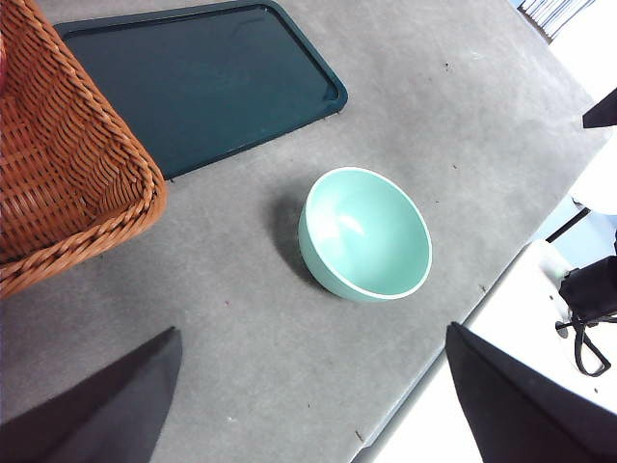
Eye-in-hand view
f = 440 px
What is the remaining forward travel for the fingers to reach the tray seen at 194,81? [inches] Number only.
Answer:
13.0
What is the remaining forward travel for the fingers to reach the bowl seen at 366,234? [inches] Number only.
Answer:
11.2
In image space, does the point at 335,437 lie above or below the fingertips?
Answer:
Below.
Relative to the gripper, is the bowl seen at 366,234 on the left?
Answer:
No.
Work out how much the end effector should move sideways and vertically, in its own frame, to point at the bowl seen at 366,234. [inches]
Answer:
right by 1.9, down by 3.0
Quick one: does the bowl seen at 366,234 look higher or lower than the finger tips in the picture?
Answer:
Higher.
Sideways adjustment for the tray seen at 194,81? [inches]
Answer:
left by 4.5
